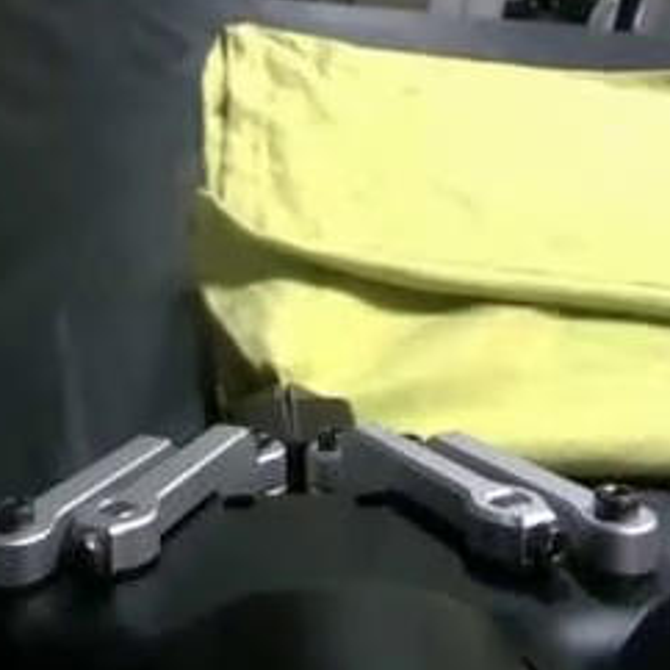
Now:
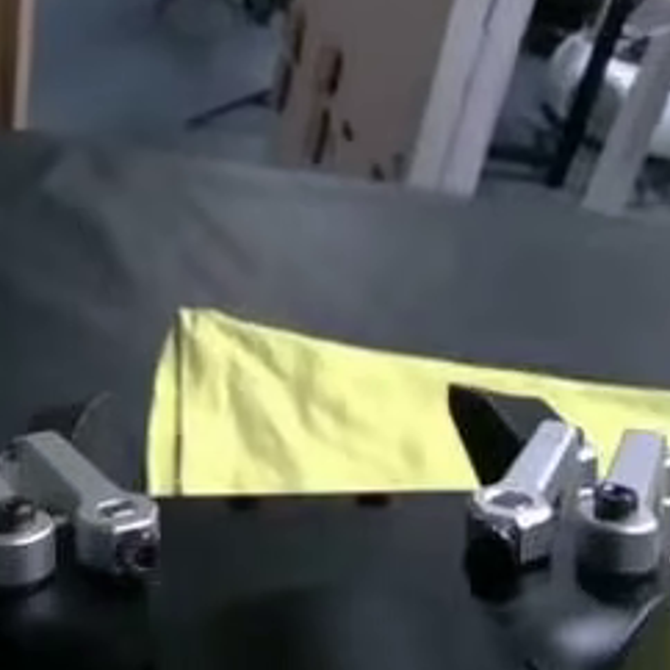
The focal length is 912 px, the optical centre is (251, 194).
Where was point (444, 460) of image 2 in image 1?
[307, 123]
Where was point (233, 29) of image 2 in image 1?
hidden
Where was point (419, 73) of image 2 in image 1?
out of view
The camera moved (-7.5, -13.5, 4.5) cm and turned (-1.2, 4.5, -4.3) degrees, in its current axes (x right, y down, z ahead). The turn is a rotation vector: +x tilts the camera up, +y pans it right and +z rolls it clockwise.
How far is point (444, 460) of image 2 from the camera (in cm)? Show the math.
In image 1: (307, 123)
Lens distortion: small
Without the rotation = (307, 123) rotated by (1.2, -4.5, 4.3) degrees = (241, 106)
Shift in y = 106 - 460 = -354 px
Pixels from centre = 106 - 194 = -88 px
Depth = (focal length · move down - pixels from centre · move ahead) / shift = (912 · (-13.5) - (-88) · 4.5) / (-354) = (-12312 - (-396)) / (-354) = -11916 / (-354) = 33.7 cm
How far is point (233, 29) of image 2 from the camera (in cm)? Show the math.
In image 1: hidden, so can't triangulate
Depth ≈ 275.8 cm
